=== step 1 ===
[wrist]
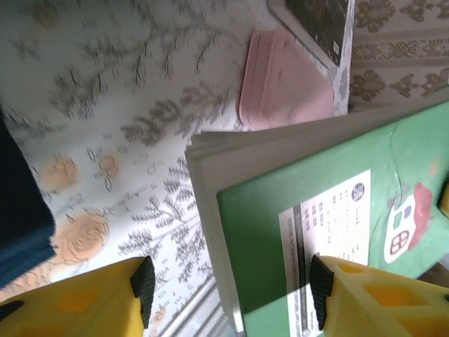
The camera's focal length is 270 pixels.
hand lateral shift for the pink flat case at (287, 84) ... 5.4 centimetres right
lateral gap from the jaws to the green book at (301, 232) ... 2.2 centimetres right
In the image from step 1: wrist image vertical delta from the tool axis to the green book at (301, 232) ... 1.7 centimetres up
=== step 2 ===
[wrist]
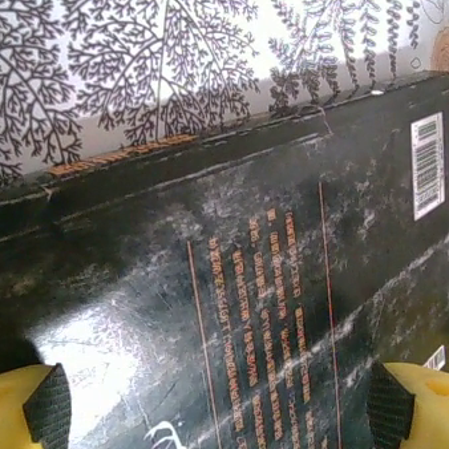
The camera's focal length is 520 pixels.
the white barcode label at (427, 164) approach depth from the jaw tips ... 12.1 centimetres
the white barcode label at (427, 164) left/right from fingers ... 8.4 centimetres right
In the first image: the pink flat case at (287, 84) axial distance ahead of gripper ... 19.4 centimetres
